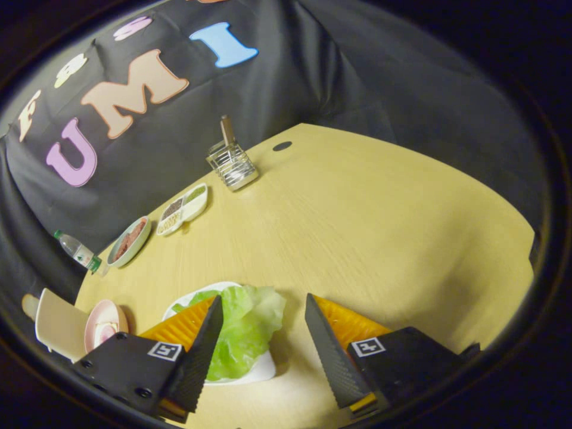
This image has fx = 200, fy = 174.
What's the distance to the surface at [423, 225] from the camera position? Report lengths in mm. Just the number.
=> 161
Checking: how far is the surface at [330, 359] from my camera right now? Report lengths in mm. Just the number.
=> 72
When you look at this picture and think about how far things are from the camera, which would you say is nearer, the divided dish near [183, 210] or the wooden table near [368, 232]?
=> wooden table
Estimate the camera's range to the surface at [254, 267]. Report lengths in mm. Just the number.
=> 222
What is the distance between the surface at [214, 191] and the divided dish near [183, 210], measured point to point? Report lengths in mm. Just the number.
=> 95
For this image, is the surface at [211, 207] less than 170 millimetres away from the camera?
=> No.
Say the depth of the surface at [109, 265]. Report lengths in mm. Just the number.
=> 363
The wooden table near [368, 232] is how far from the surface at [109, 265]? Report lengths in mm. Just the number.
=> 618
